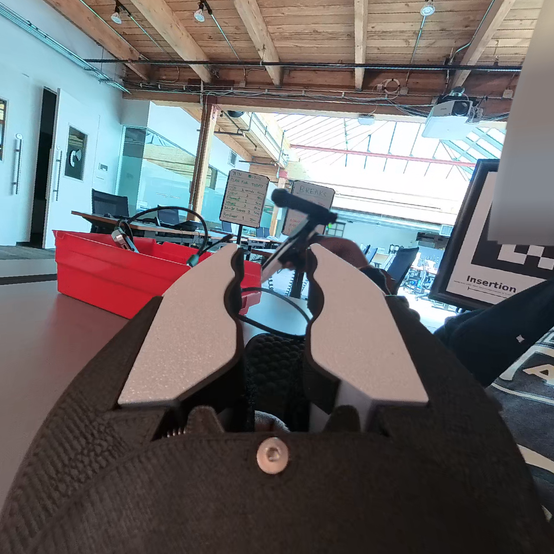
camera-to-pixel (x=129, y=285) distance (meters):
0.39
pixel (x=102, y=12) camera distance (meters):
3.68
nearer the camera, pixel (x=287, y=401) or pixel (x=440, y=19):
pixel (x=287, y=401)
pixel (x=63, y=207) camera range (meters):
4.42
